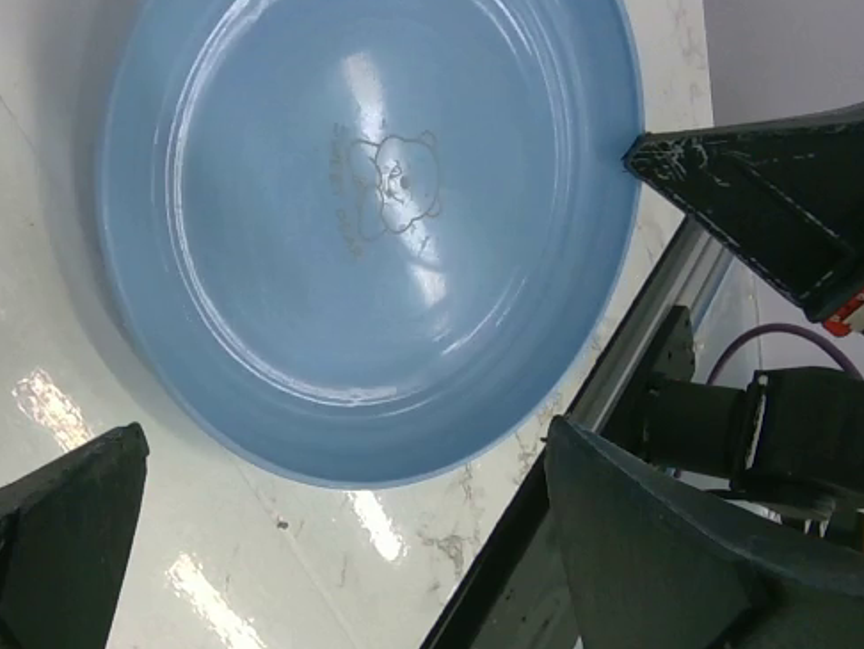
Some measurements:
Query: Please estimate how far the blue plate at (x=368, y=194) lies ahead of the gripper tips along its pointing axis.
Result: Around 0.114 meters.
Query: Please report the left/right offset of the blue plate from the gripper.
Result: Right by 0.009 meters.
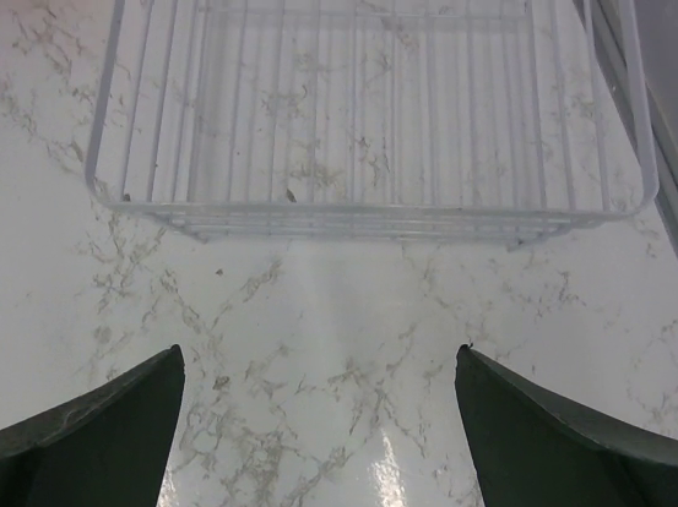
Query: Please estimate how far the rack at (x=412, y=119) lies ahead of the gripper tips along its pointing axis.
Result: Around 0.280 meters.
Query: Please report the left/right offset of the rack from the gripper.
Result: Right by 0.076 meters.
